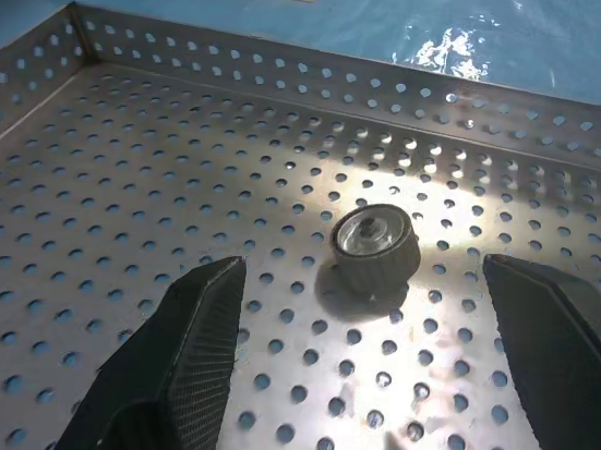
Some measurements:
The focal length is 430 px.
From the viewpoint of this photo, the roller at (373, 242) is 17.6 cm away.
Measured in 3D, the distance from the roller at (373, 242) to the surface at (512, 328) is 9.0 cm.
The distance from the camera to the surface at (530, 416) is 7.8 cm.
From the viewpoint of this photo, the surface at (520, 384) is 8.3 cm away.
